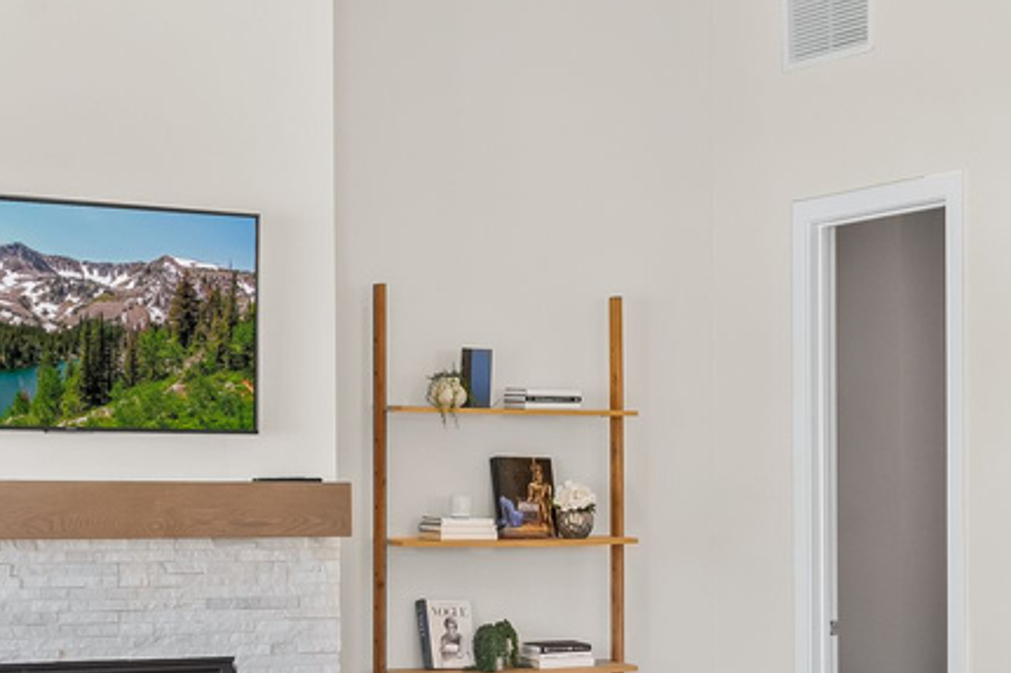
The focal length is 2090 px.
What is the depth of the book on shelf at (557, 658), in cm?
750.6
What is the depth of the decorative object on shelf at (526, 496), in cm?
750.4
